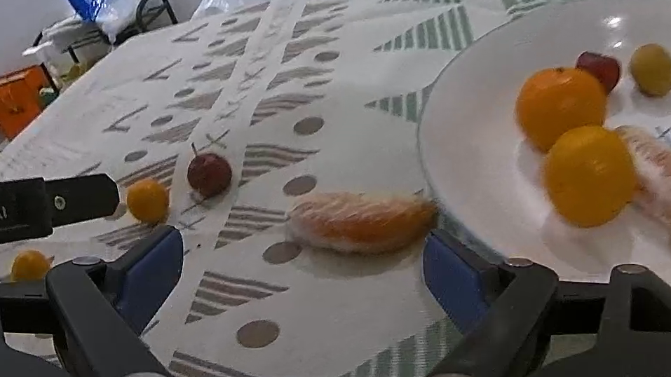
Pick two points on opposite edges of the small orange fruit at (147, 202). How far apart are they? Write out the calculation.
Physical span: about 2.6 cm
Edges: (147, 179), (147, 223)
Apparent span = 223 - 179 = 44 px
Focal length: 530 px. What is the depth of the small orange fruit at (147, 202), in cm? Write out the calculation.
Depth = focal length * physical span / apparent span = 530 * 2.6 / 44 = 31.3 cm
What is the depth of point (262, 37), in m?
0.488
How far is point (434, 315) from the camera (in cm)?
18.6
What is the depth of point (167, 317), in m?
0.232
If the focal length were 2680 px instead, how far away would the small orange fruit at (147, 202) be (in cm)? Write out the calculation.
Depth = focal length * physical span / apparent span = 2680 * 2.6 / 44 = 158.4 cm
